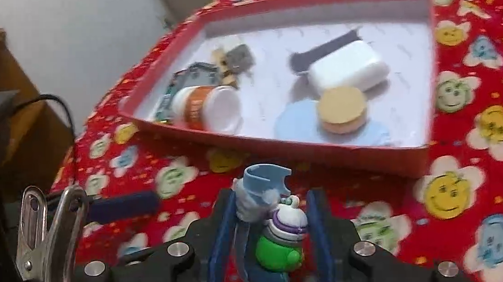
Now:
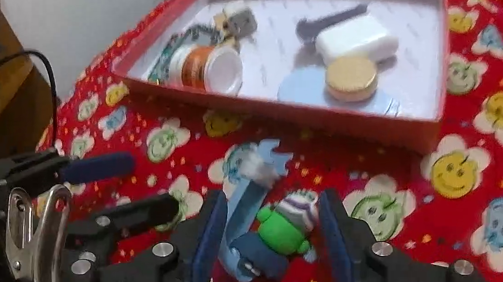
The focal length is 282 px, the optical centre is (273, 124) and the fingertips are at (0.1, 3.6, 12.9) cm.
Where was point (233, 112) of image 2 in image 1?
[234, 149]
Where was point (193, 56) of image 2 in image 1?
[193, 97]
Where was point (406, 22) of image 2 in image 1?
[397, 42]
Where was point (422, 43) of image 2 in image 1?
[414, 62]
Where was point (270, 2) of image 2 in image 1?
[266, 34]
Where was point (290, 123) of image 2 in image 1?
[287, 158]
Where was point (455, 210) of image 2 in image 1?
[449, 231]
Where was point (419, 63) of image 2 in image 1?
[411, 84]
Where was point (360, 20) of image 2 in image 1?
[350, 47]
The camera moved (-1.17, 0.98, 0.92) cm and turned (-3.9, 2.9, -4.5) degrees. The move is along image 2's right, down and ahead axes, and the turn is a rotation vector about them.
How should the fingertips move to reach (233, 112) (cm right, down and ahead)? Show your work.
Same point in image 1: (234, 149)
Lens distortion: small
Without the rotation = (234, 149) rotated by (3.9, -2.9, 4.5) degrees = (218, 126)
Disparity in x = 218 - 233 = -15 px
Pixels from centre = 218 - 273 = -55 px
Depth = (focal length * move right - pixels from centre * move ahead) / disparity = (282 * (-1.17) - (-55) * 0.92) / (-15) = (-329.94 - (-50.6)) / (-15) = -279.34 / (-15) = 18.6 cm
Right of the camera = (x - centre x) * depth / focal length = (233 - 273) * 18.6 / 282 = -2.6 cm
Down from the camera = (y - centre y) * depth / focal length = (112 - 124) * 18.6 / 282 = -0.8 cm
From the fingertips = (right, down, depth) - fingertips = (-2.6, -0.8, 18.6) - (0.1, 3.6, 12.9) = (-2.7, -4.4, 5.7) cm
If I closed now, would that point be between the fingertips? no
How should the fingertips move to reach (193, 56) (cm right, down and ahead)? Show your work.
Same point in image 1: (193, 97)
Lens distortion: too large to triangulate
Depth ≈ 18.9 cm
Right of the camera ≈ -5.7 cm
Down from the camera ≈ -4.8 cm
From the fingertips = (right, down, depth) - fingertips = (-5.7, -4.8, 18.9) - (0.1, 3.6, 12.9) = (-5.8, -8.4, 6.0) cm
If I closed now, would that point be between the fingertips? no
